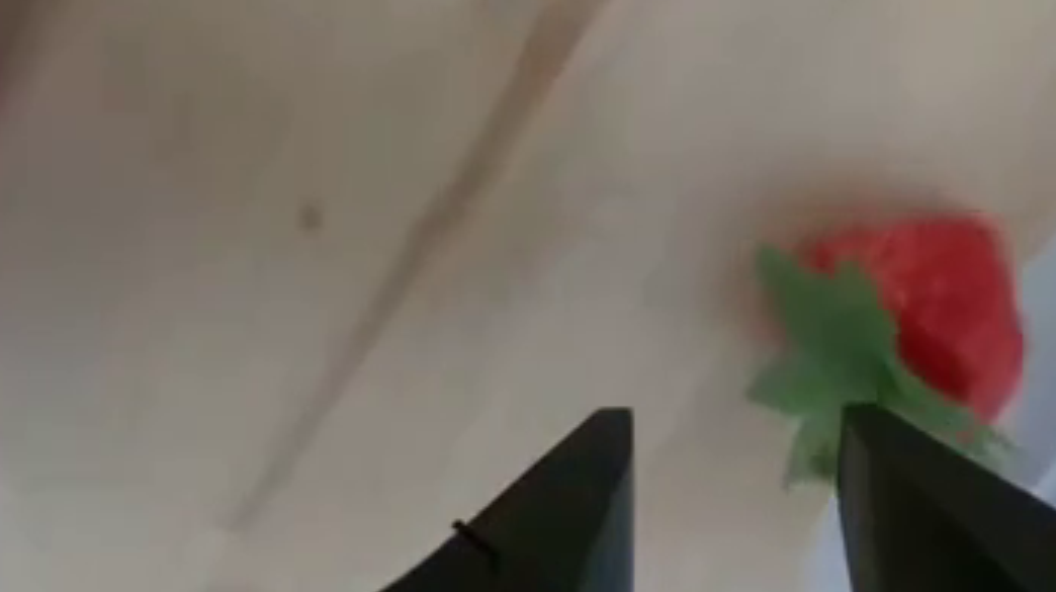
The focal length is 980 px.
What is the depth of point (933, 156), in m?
0.147
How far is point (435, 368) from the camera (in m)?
0.129
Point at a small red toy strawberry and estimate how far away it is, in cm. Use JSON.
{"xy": [893, 299], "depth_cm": 12.6}
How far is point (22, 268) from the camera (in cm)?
10.4
